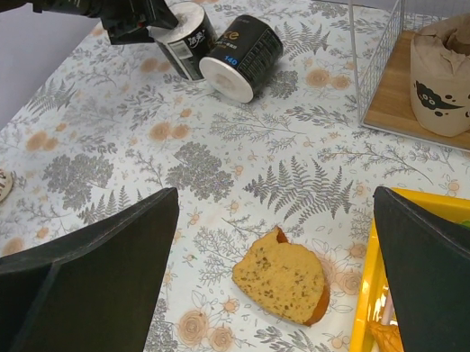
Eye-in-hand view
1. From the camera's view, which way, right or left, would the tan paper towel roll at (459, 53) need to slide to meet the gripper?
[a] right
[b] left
b
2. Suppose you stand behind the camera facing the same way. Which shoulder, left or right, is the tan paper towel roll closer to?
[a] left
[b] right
b
